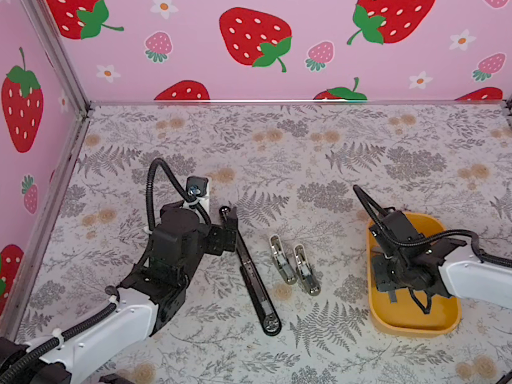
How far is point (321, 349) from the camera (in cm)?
84.3
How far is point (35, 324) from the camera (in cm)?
86.8
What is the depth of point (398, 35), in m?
1.112
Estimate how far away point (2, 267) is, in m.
0.927
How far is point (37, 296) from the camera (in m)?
0.905
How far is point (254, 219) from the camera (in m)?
1.019
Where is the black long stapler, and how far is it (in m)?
(271, 324), 0.851 m
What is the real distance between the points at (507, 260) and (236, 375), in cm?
51.2
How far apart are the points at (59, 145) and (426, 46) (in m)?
0.975
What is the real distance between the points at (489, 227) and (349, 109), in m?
0.452
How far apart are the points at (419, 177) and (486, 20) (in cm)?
40.6
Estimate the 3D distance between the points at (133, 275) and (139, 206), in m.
0.391
